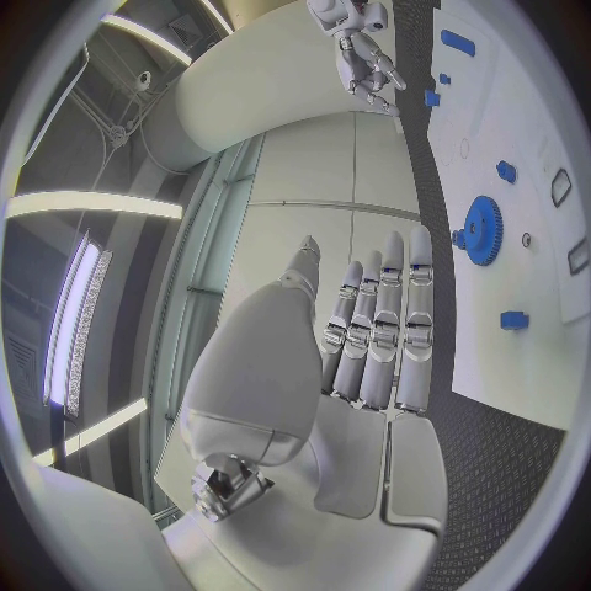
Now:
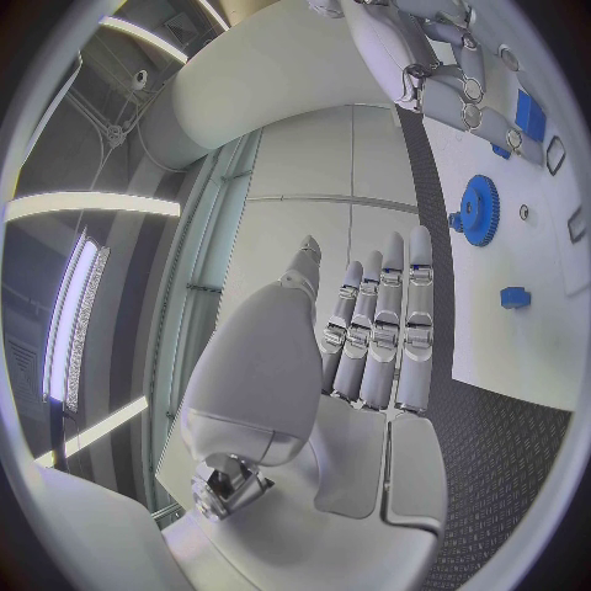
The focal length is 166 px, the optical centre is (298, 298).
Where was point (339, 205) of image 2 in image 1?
[339, 210]
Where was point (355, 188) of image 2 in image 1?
[355, 195]
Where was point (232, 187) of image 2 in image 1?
[233, 191]
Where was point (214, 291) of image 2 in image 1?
[215, 293]
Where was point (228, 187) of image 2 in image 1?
[230, 191]
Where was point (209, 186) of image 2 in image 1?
[211, 189]
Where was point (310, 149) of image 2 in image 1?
[313, 155]
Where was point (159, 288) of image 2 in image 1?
[160, 290]
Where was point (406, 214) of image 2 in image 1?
[408, 221]
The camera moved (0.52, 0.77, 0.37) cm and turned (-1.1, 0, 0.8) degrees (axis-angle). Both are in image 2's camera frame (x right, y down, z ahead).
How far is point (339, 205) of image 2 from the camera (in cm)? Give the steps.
Match in image 1: (339, 210)
Lens distortion: too large to triangulate
Depth by eye: about 99.0 cm
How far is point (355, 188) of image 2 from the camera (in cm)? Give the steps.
Match in image 1: (355, 195)
Lens distortion: too large to triangulate
Depth by eye: about 97.0 cm
